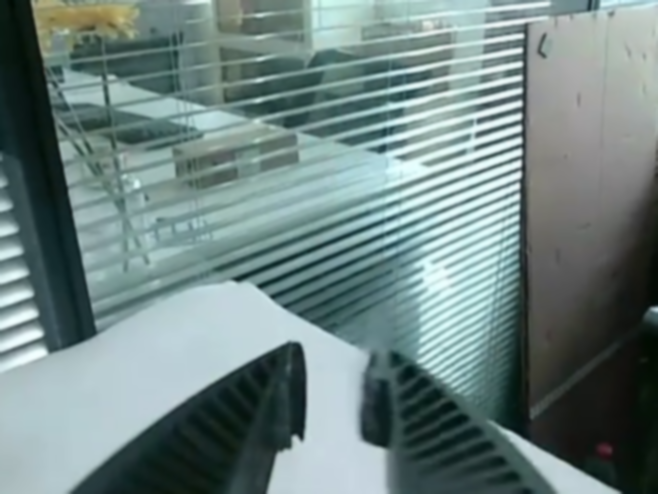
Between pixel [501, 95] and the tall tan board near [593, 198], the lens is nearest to pixel [501, 95].
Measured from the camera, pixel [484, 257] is 1.109m away.
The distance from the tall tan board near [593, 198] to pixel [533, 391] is 0.367m.
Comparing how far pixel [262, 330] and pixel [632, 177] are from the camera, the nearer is pixel [262, 330].
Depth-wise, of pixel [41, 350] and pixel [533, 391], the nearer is pixel [41, 350].
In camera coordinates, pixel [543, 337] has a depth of 1.195m.
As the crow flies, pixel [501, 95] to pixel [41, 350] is 0.763m.
